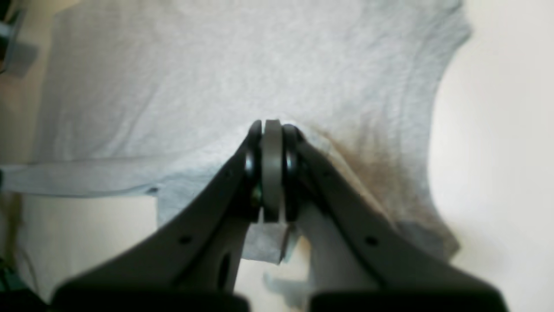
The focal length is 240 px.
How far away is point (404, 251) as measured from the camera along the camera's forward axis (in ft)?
0.18

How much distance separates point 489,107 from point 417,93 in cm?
4.5

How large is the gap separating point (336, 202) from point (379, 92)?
0.15 metres

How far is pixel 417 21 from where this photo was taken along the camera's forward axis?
184 mm

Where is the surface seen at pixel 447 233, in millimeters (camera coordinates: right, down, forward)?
(121, 55, 168)

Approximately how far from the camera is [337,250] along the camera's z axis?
0.209 ft

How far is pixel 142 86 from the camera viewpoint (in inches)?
12.99

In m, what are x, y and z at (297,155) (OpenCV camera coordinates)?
(0.008, 0.000, 0.094)

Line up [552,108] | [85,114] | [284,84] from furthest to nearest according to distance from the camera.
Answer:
[85,114], [284,84], [552,108]

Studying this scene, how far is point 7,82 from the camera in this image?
1.846 ft

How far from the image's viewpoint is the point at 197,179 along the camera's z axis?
24.9cm

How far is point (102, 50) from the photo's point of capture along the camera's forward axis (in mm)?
381

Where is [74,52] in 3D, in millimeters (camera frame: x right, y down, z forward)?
(-367, -187, 422)

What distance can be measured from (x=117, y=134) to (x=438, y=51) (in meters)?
0.40

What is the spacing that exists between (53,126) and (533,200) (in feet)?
2.15

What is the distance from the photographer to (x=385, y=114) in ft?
0.62

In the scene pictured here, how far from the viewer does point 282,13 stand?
0.780ft

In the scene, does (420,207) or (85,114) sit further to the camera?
(85,114)

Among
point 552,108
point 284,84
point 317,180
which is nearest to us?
point 317,180

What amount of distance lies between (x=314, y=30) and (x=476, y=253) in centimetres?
22.0

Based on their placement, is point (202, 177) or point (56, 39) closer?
point (202, 177)

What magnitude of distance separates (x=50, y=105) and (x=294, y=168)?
0.58 m

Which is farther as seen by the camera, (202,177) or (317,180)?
(202,177)
